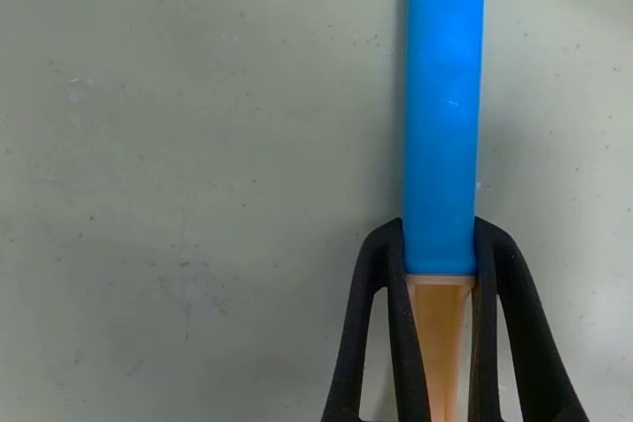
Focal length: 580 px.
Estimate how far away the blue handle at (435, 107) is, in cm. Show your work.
True size ≈ 1.3 cm
Endpoints: (404, 107), (477, 109)
Apparent size = √((477 − 404)² + (109 − 107)²) = 73 px
Depth = focal length × true size ÷ apparent size = 580 × 1.3 ÷ 73 = 10.3 cm
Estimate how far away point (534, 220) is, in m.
0.114
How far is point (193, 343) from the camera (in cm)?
11.5
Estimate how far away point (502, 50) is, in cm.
10.4
